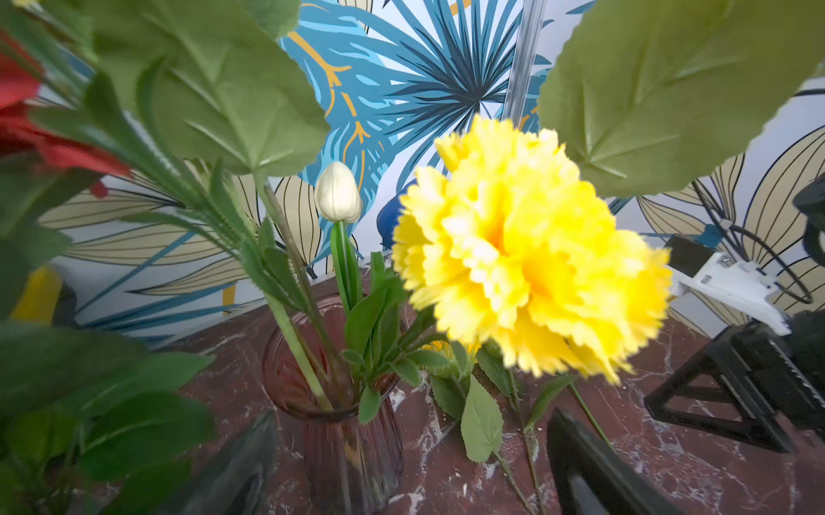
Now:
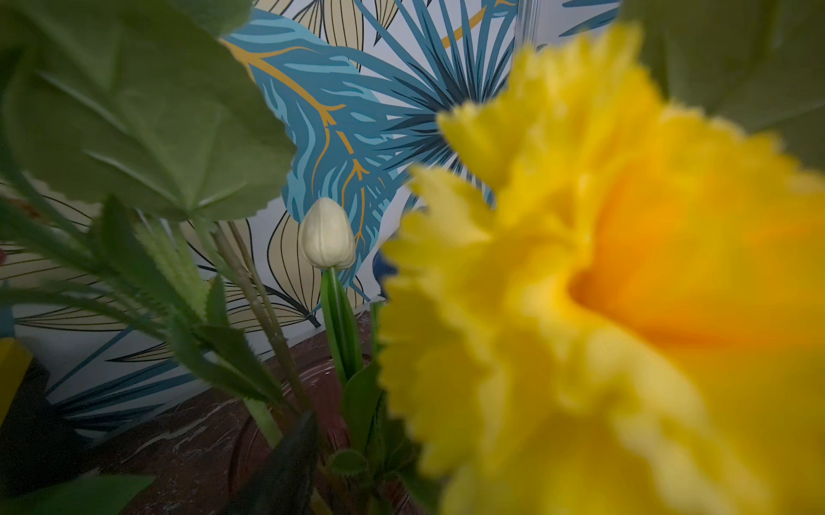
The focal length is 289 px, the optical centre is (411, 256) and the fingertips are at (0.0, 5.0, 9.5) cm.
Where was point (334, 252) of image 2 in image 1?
[344, 209]
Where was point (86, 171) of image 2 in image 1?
[181, 133]
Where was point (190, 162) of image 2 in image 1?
[256, 133]
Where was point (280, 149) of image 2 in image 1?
[319, 128]
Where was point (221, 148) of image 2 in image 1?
[278, 124]
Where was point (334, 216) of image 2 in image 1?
[345, 177]
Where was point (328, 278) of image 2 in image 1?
[337, 230]
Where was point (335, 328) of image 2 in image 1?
[342, 271]
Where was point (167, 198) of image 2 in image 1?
[238, 158]
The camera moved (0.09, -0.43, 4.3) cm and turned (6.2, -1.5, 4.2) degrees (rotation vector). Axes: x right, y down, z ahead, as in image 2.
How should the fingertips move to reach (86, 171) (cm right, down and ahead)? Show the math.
Match in image 1: (181, 133)
Lens distortion: small
Corrected for the turn = (181, 133) rotated by (-6.2, 1.5, -4.2) degrees = (194, 186)
Shift in x = 194 − 86 = 108 px
Pixels from centre = 194 − 411 = -217 px
Depth = (focal length × move right − pixels from centre × move ahead) / shift = (289 × 0.09 − (-217) × 4.3) / 108 = (26.01 − (-933.1)) / 108 = 959.11 / 108 = 8.9 cm
Right of the camera = (x − centre x) × depth / focal length = (86 − 411) × 8.9 / 289 = -10.0 cm
Down from the camera = (y − centre y) × depth / focal length = (171 − 256) × 8.9 / 289 = -2.6 cm
From the fingertips = (right, down, depth) − fingertips = (-10.0, -2.6, 8.9) − (0.0, 5.0, 9.5) = (-10.0, -7.6, -0.6) cm
Between the fingers? no
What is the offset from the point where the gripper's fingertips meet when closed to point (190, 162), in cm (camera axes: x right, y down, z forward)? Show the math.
Match in image 1: (256, 133)
Lens distortion: small
Corrected for the turn = (256, 133) rotated by (-6.2, 1.5, -4.2) degrees = (264, 180)
Shift in x = 264 − 190 = 74 px
Pixels from centre = 264 − 411 = -147 px
Depth = (focal length × move right − pixels from centre × move ahead) / shift = (289 × 0.09 − (-147) × 4.3) / 74 = (26.01 − (-632.1)) / 74 = 658.11 / 74 = 8.9 cm
Right of the camera ≈ -6.8 cm
Down from the camera ≈ -2.7 cm
From the fingertips = (right, down, depth) − fingertips = (-6.8, -2.7, 8.9) − (0.0, 5.0, 9.5) = (-6.8, -7.7, -0.6) cm
Between the fingers? no
